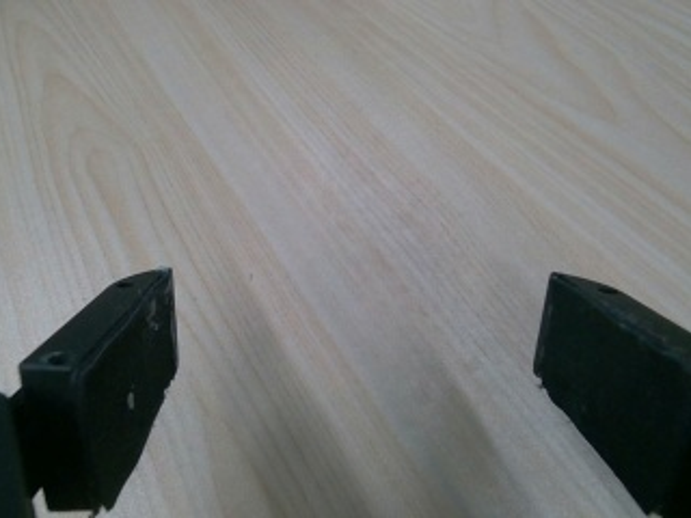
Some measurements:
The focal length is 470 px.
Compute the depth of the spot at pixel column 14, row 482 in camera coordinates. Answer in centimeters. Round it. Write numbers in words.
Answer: five centimetres
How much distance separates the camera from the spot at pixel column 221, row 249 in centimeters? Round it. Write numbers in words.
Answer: fifteen centimetres
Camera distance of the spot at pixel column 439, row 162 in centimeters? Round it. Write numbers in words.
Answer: seventeen centimetres
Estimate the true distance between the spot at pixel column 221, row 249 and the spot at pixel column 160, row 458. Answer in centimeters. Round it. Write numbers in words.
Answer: seven centimetres
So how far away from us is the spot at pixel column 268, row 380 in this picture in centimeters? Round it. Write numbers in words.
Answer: thirteen centimetres
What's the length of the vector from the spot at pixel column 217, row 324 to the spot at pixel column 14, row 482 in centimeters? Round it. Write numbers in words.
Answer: nine centimetres
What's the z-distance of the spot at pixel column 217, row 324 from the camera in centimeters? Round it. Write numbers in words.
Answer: fourteen centimetres
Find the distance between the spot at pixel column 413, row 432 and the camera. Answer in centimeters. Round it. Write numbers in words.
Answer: thirteen centimetres
